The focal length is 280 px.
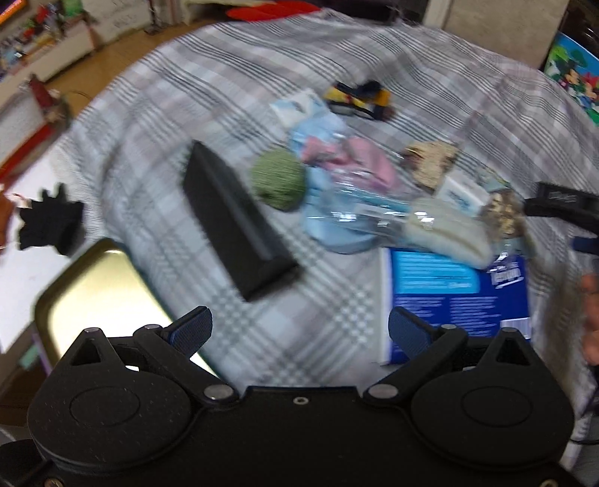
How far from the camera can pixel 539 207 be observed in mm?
185

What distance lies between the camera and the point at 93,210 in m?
0.382

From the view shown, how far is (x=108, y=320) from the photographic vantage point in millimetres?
301

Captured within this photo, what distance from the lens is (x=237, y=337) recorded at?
253 mm

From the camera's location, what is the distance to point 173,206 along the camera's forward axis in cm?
30.3

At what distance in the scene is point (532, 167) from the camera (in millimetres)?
390

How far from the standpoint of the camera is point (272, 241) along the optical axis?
23.2 centimetres

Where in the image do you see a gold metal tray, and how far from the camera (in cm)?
(93, 292), 31.4 cm

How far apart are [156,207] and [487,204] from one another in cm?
36.8

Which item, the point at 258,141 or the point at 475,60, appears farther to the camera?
the point at 475,60

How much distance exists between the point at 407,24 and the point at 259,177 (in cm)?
101.9

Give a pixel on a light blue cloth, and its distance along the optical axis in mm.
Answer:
(330, 224), 264 mm

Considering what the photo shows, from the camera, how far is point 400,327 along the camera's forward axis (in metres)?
0.118

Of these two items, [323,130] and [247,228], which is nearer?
[247,228]

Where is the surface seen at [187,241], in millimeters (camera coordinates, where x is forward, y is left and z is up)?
(286, 125, 4)

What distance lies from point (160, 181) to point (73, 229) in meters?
0.205

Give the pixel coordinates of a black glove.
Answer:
(51,219)

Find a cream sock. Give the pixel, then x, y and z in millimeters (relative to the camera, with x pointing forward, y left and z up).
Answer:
[449,232], at (203, -118, 10)

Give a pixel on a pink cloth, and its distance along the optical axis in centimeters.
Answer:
(359, 165), 26.3 centimeters

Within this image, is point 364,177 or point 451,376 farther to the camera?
point 364,177

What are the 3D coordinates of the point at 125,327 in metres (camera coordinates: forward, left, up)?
(0.301, 0.231, -0.107)

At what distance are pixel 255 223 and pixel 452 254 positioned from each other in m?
0.166

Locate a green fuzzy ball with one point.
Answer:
(278,180)
